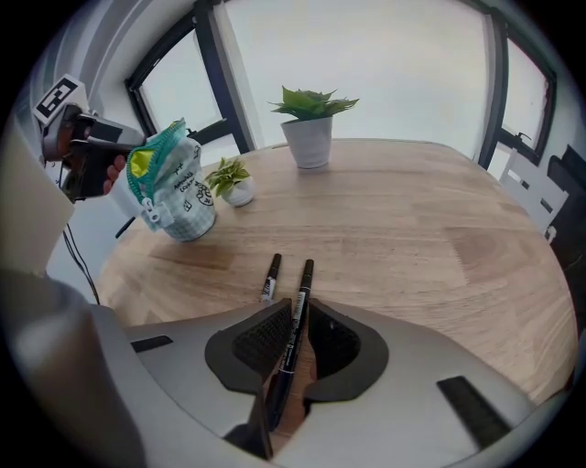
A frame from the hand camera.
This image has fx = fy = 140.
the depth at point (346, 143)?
383 millimeters.

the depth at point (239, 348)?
50 millimeters.

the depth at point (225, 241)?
181 millimeters.

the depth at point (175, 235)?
176 millimeters.

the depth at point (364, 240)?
141 millimeters.

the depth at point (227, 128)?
688 millimeters.

